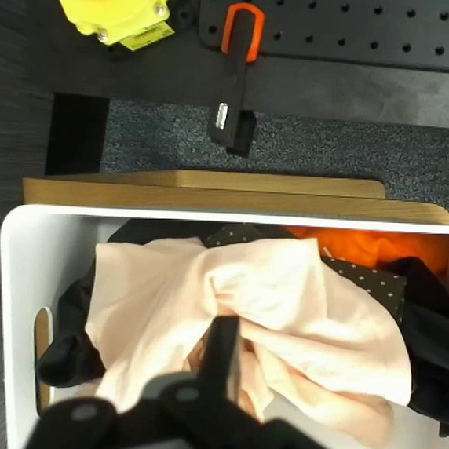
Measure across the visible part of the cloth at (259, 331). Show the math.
True span ≈ 26.6 cm
Edges: (90, 308), (408, 352)
Apparent span = √((408 - 90)² + (352 - 308)²) = 321 px
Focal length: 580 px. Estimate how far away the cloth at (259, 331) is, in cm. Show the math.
Depth = focal length · true span / apparent span = 580 · 26.6 / 321 = 48.1 cm
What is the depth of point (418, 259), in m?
0.523
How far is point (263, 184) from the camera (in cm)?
124.8
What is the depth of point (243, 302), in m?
0.437
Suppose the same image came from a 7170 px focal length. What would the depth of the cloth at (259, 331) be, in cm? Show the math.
Depth = focal length · true span / apparent span = 7170 · 26.6 / 321 = 594.1 cm
